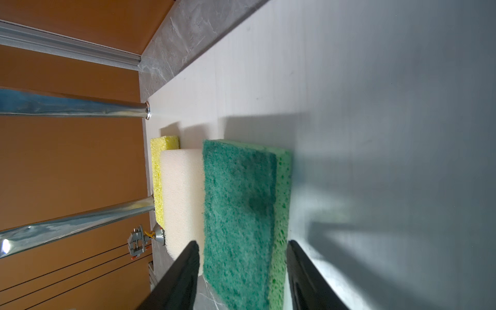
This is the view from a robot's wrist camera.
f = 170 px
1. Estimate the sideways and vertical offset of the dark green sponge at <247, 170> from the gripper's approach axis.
0.2 cm right, 3.0 cm up
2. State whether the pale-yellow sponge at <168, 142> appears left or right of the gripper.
left
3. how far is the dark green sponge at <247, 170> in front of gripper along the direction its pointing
2.9 cm
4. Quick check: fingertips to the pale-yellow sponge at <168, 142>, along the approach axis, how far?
13.2 cm
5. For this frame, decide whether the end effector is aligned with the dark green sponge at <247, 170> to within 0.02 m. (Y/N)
N
